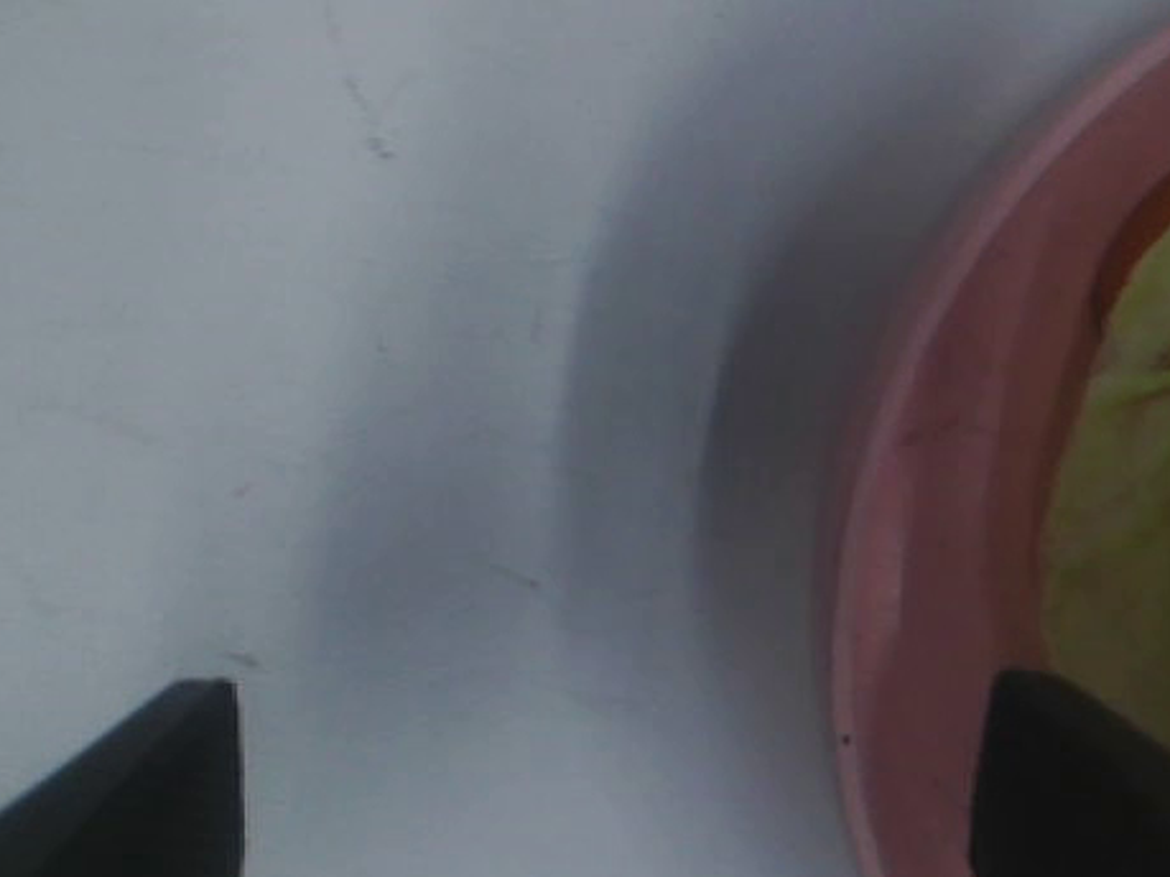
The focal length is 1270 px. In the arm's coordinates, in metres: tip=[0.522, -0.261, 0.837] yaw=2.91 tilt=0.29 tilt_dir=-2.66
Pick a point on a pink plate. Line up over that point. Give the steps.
Pink plate: pixel (972, 398)
Where the gripper would land: (481, 542)
Error right in the image ≈ 0.080 m
Error up in the image ≈ 0.023 m
Image right, in the arm's axes = (cos(yaw), sin(yaw)) = (cos(2.91), sin(2.91)) = (-0.973, 0.230)
Image up, in the arm's axes = (-sin(yaw), cos(yaw)) = (-0.230, -0.973)
Move = error right × image right + error up × image up = 0.080 × (-0.973, 0.230) + 0.023 × (-0.230, -0.973) = (-0.083, -0.004) m
Goal = tip + move = (0.522, -0.261) + (-0.083, -0.004) = (0.439, -0.265) m
Distance to move = √((-0.083)² + (-0.004)²) = 0.083 m
Lined up to begin with (within 0.02 m)? 0.083 ≥ 0.02, so no
